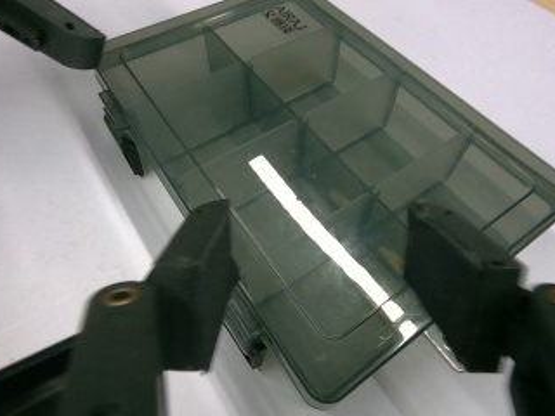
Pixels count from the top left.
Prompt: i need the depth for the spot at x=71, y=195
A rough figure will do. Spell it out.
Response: two hundred one millimetres

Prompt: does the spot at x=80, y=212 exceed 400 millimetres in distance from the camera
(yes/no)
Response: no

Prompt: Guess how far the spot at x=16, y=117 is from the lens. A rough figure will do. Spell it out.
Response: two hundred thirty-two millimetres

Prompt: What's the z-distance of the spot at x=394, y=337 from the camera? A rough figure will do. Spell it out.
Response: one hundred twenty-four millimetres

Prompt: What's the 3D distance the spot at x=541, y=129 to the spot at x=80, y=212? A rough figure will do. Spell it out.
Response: two hundred seventy-one millimetres

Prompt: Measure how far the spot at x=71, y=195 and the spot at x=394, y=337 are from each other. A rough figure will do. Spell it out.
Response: one hundred seventy-four millimetres

